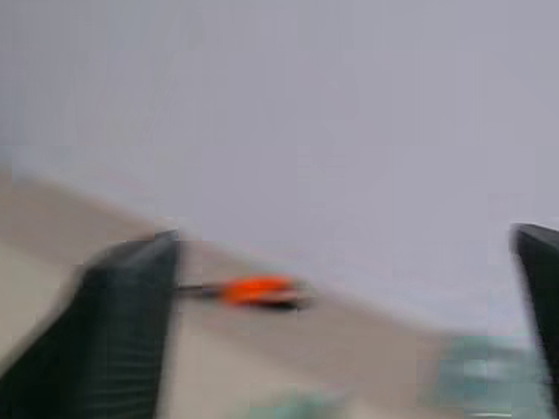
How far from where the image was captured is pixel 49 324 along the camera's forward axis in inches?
2.66

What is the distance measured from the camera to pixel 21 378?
63 millimetres

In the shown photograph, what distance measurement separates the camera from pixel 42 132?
85.0cm

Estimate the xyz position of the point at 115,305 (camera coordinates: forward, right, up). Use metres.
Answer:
(0.071, -0.020, -0.012)

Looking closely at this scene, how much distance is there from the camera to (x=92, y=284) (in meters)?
0.07

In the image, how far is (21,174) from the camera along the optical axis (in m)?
0.88

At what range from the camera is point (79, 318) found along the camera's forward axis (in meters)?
0.07

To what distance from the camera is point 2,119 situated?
2.850 ft

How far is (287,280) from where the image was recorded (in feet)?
2.41

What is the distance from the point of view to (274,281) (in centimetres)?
71.2
